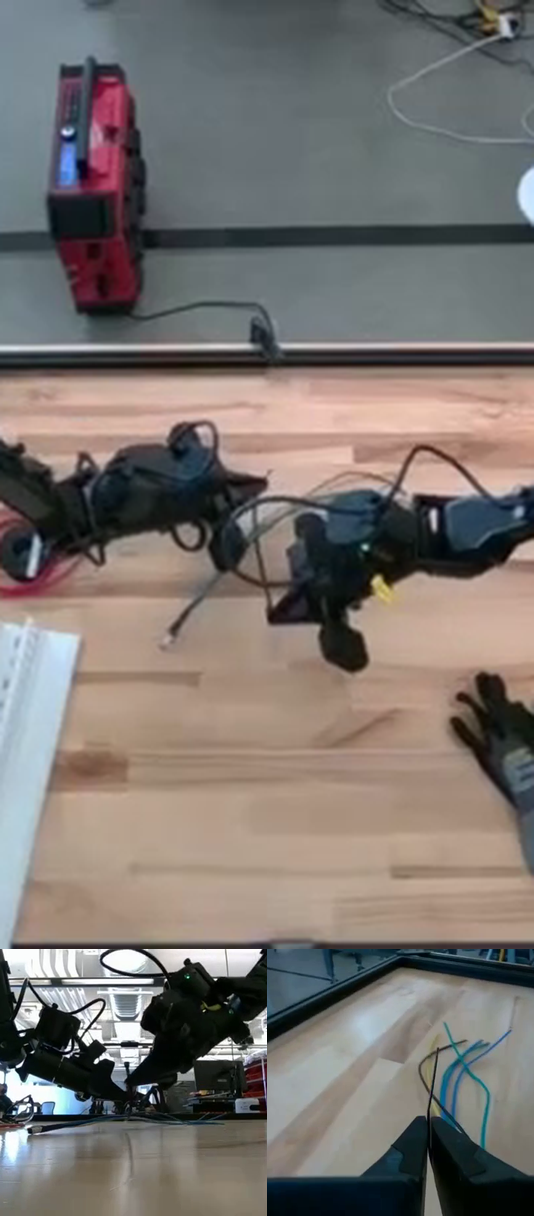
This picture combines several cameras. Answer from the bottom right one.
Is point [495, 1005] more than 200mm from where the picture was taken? yes
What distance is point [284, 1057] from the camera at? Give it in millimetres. About 252mm.
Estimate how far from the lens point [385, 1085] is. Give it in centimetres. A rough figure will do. That's 21cm.
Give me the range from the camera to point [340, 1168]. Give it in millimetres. About 153mm from the camera.
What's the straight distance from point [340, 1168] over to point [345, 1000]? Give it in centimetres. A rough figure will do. Roughly 28cm.
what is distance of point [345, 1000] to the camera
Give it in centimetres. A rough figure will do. About 36cm from the camera.
